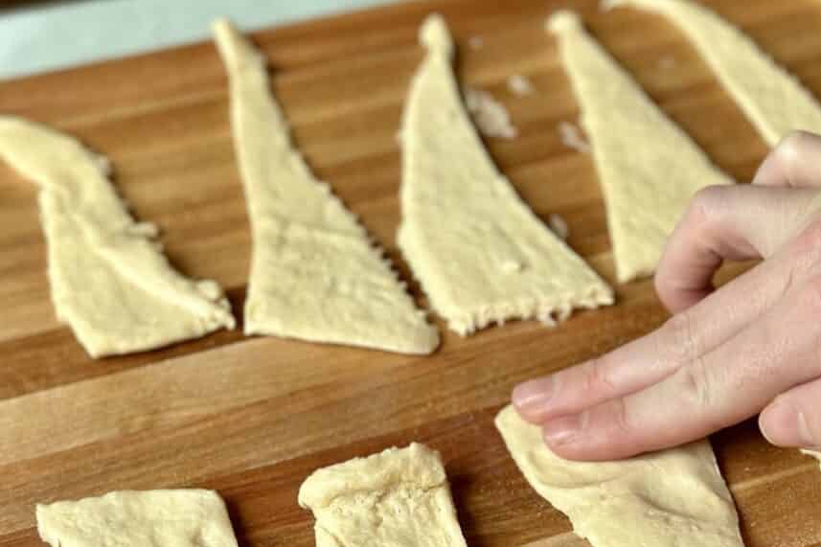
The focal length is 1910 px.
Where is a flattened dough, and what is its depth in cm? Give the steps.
Position in the image: (308, 235)
Edge pixels: (214, 26), (367, 347)
Span in the image = √((367 − 214)² + (347 − 26)²) = 356 px
Actual span ≈ 10.5 cm
Depth = focal length × actual span / span in the image = 1910 × 10.5 / 356 = 56.3 cm
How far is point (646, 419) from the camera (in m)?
0.491
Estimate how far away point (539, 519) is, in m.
0.493
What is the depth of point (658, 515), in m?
0.487
